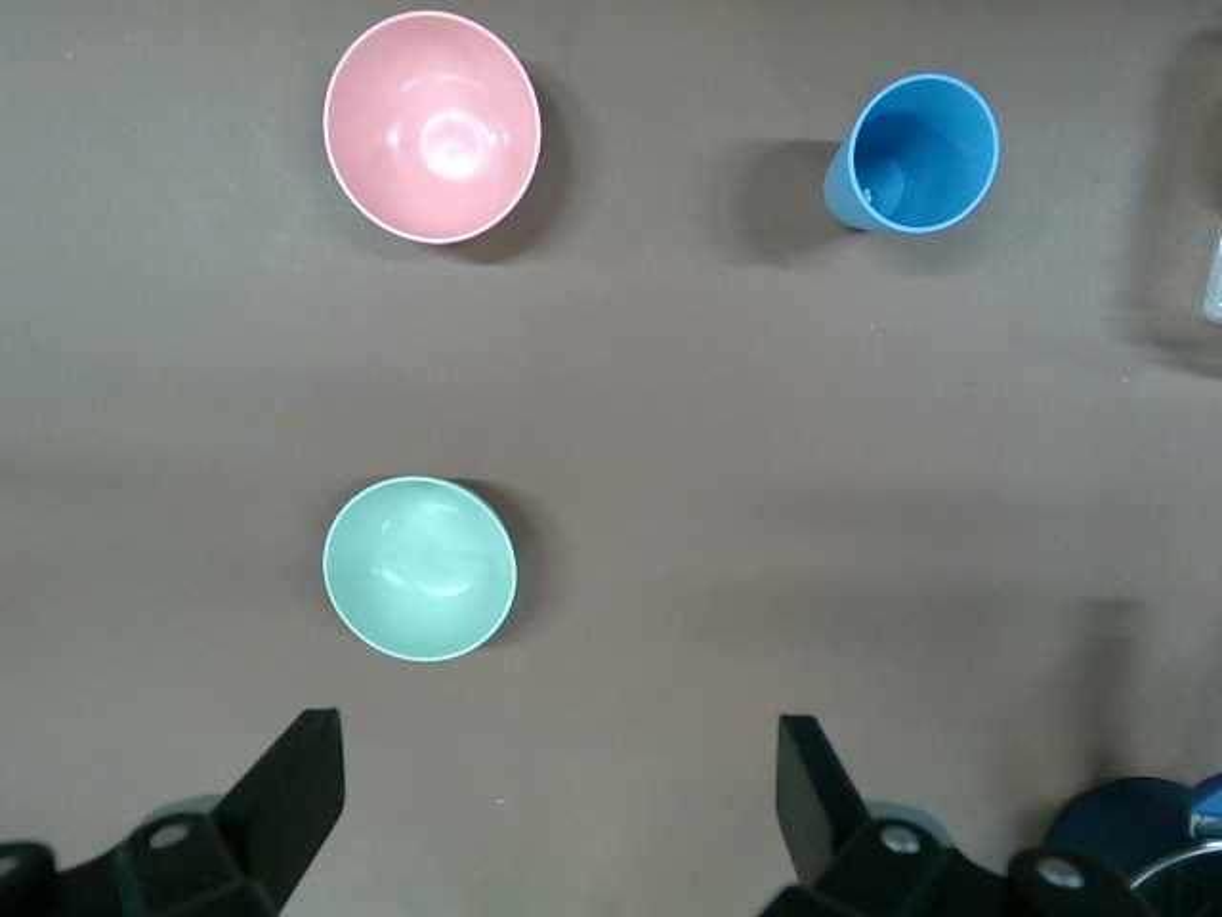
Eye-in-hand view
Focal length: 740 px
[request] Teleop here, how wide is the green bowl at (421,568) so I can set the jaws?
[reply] 13.5 cm
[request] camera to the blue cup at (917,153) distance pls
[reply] 47.7 cm
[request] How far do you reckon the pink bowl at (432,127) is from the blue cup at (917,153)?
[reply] 32.2 cm
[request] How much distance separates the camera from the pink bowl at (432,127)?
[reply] 49.7 cm
